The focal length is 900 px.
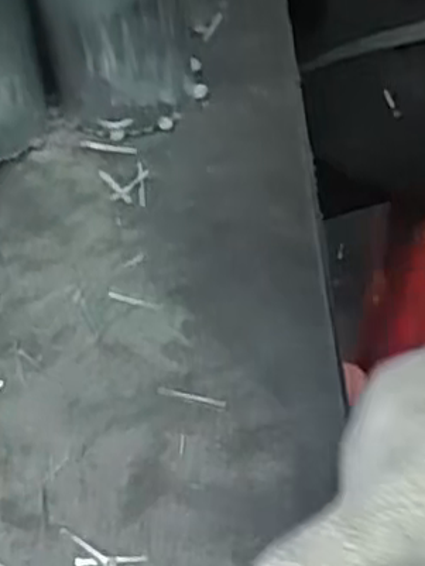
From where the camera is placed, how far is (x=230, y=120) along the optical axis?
596 millimetres

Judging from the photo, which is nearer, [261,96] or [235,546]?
[235,546]

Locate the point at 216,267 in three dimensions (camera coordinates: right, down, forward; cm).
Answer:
(0.3, -0.9, 51.5)

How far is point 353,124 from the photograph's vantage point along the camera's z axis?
2.689 ft

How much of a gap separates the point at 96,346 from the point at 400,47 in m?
0.48

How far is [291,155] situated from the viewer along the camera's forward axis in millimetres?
564

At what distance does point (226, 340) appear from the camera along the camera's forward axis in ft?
1.58

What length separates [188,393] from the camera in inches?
17.94

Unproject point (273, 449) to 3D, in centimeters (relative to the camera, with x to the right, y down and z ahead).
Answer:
(3.0, 8.1, 43.0)

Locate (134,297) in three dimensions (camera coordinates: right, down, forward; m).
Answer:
(-0.043, 0.008, 0.505)

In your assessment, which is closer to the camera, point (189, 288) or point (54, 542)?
point (54, 542)

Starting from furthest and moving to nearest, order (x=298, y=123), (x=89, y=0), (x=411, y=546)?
(x=298, y=123) → (x=89, y=0) → (x=411, y=546)

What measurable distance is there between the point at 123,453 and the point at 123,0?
10.08 inches

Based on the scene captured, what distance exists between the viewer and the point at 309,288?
0.50 metres

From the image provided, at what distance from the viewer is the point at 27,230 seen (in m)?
0.54

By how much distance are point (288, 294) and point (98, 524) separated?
168 mm

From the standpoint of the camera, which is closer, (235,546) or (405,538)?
(405,538)

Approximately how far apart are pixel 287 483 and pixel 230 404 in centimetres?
5.4

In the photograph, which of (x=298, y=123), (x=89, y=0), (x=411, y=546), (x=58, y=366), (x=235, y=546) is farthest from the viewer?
(x=298, y=123)

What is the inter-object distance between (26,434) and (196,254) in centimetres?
14.3

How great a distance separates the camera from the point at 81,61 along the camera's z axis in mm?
559

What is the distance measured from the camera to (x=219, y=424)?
0.45 meters

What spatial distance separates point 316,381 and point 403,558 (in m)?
0.27
